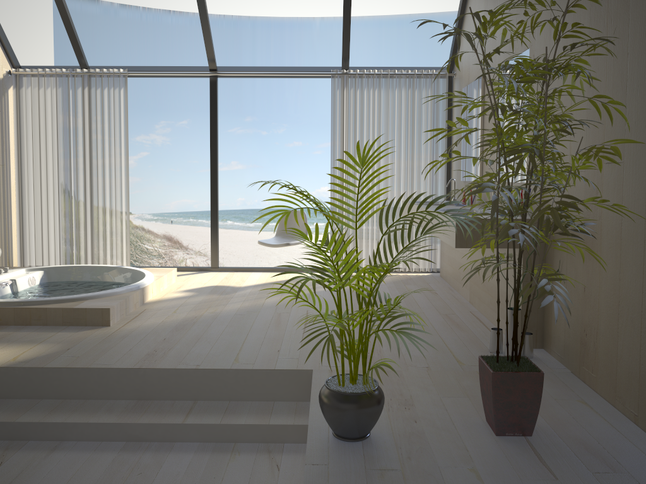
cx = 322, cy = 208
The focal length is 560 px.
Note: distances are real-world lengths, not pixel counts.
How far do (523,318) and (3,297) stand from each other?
13.1ft

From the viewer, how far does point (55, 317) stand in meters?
3.76

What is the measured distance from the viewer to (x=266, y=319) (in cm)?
397

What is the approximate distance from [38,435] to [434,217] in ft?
7.11

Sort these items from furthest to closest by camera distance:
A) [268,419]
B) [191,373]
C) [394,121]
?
[394,121]
[191,373]
[268,419]

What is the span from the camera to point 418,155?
5.74m

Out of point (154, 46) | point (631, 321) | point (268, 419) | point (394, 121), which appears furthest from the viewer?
point (154, 46)

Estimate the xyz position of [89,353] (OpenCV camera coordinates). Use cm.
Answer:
(-133, 83, 318)

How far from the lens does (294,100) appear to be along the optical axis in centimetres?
1601

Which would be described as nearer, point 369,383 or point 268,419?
point 369,383

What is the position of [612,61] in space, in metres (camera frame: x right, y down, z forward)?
(1.31, -0.66, 2.52)

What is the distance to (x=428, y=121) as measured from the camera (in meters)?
5.72

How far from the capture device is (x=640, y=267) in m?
2.28

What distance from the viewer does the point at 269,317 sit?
400 cm

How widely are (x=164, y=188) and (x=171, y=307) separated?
38.4 feet

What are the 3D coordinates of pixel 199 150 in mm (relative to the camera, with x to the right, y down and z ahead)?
(-3477, -1625, 15742)

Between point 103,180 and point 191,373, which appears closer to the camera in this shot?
point 191,373

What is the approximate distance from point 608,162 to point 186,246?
1426 centimetres

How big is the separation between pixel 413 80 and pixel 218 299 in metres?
2.94

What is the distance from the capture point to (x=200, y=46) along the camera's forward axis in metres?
15.6

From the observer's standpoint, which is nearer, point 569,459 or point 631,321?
point 569,459

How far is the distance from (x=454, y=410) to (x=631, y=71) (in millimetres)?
1636

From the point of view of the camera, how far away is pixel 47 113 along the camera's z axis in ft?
18.8
